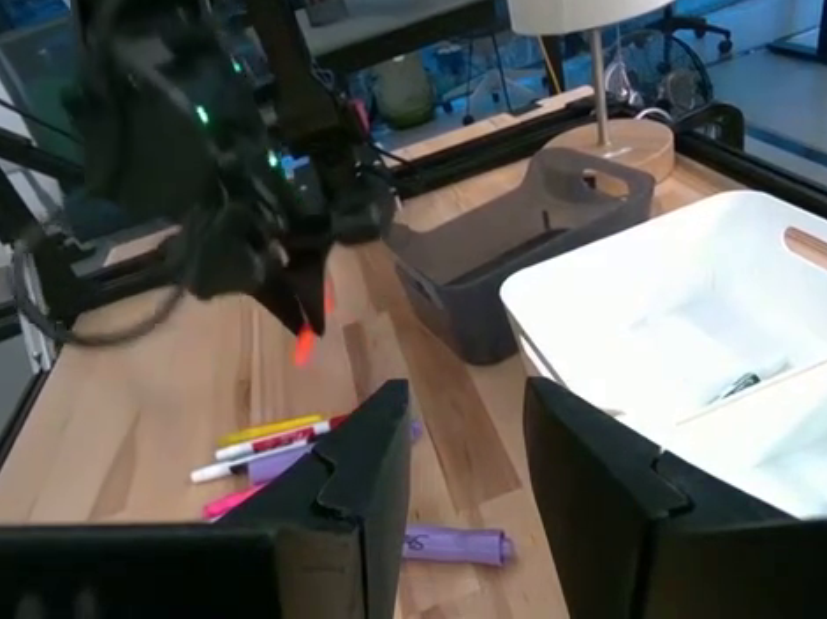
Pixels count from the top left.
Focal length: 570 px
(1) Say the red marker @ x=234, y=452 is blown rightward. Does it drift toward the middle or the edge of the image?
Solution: the middle
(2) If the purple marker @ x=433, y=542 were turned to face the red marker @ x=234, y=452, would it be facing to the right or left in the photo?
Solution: left
